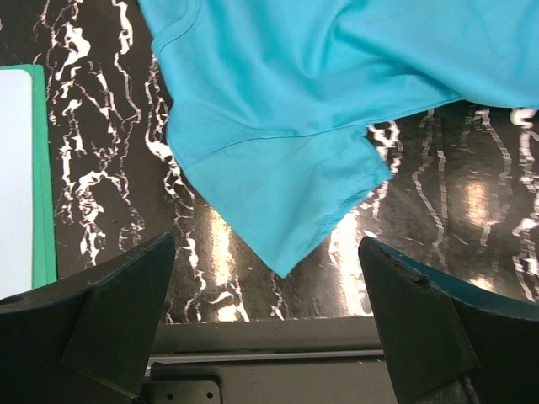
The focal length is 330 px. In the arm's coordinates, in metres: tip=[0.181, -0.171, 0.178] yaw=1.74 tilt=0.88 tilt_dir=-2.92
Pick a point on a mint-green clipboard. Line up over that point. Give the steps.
Mint-green clipboard: pixel (44, 248)
Going straight down, the gripper lands at: (279, 227)
Offset right in the picture ≈ -0.242 m
Offset up in the picture ≈ -0.026 m
Picture right, in the arm's axes = (cos(yaw), sin(yaw)) = (cos(1.74), sin(1.74)) = (-0.168, 0.986)
Picture up, in the arm's axes = (-sin(yaw), cos(yaw)) = (-0.986, -0.168)
Move = offset right * picture right + offset up * picture up = -0.242 * (-0.168, 0.986) + (-0.026) * (-0.986, -0.168) = (0.066, -0.234) m
New position = tip + move = (0.181, -0.171) + (0.066, -0.234) = (0.247, -0.405) m
Length of the move = sqrt(0.066^2 + (-0.234)^2) = 0.243 m
Lined up already (within 0.02 m)? 0.243 >= 0.02, so no
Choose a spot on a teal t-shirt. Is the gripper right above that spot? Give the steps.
Teal t-shirt: pixel (278, 83)
Going straight down, the gripper lands at: (279, 227)
Offset right in the picture ≈ -0.001 m
Offset up in the picture ≈ 0.127 m
Picture right, in the arm's axes = (cos(yaw), sin(yaw)) = (cos(1.74), sin(1.74)) = (-0.168, 0.986)
Picture up, in the arm's axes = (-sin(yaw), cos(yaw)) = (-0.986, -0.168)
Move = offset right * picture right + offset up * picture up = -0.001 * (-0.168, 0.986) + 0.127 * (-0.986, -0.168) = (-0.125, -0.022) m
New position = tip + move = (0.181, -0.171) + (-0.125, -0.022) = (0.056, -0.193) m
Length of the move = sqrt((-0.125)^2 + (-0.022)^2) = 0.127 m
Lined up (within 0.02 m)? 0.127 >= 0.02, so no
